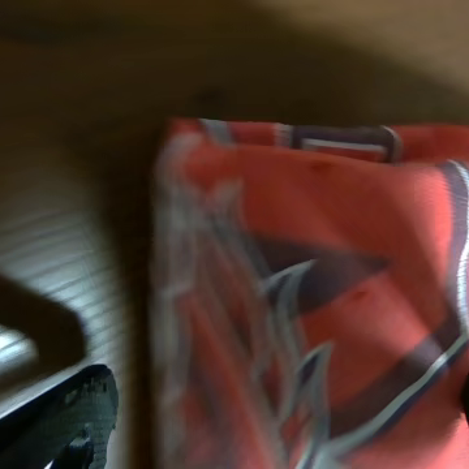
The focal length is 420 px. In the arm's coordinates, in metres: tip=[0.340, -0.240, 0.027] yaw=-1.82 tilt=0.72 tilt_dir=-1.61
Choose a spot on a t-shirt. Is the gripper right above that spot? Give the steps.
T-shirt: at (383, 254)
Spot straight below the gripper: (288, 384)
Offset right in the image ≈ 0.016 m
Offset up in the image ≈ 0.031 m
Image right, in the arm's axes = (cos(yaw), sin(yaw)) = (cos(-1.82), sin(-1.82)) = (-0.247, -0.969)
Image up, in the arm's axes = (-sin(yaw), cos(yaw)) = (0.969, -0.247)
Move = offset right × image right + offset up × image up = 0.016 × (-0.247, -0.969) + 0.031 × (0.969, -0.247) = (0.026, -0.023) m
New position = tip + move = (0.340, -0.240) + (0.026, -0.023) = (0.366, -0.263) m
Length of the move = √(0.026² + (-0.023)²) = 0.035 m
Lined up (within 0.02 m)? 0.035 ≥ 0.02, so no
